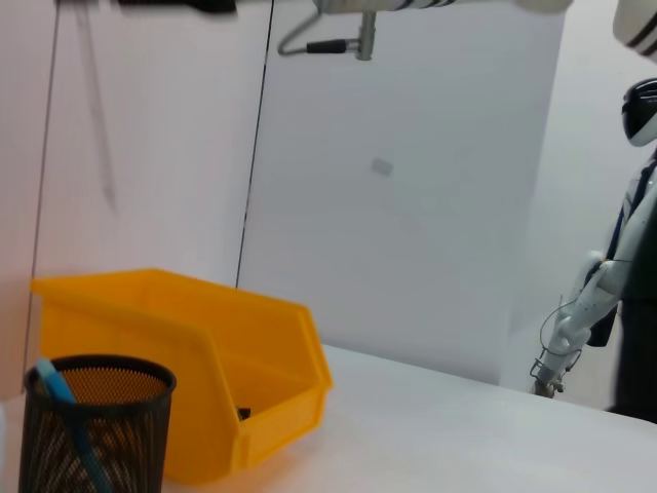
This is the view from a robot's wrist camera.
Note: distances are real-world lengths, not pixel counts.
Query: So how far is pixel (632,168) from pixel (159,183)? Use a full sentence.
Result: Pixel (159,183) lies at a distance from pixel (632,168) of about 200.2 cm.
Query: Tell me the distance from the camera to pixel (423,367). Tell me briefly.
Result: The depth of pixel (423,367) is 86.9 cm.
Query: what is distance between pixel (411,75) and pixel (270,164)
Tell me briefly.
Result: The straight-line distance between pixel (411,75) and pixel (270,164) is 23.6 cm.
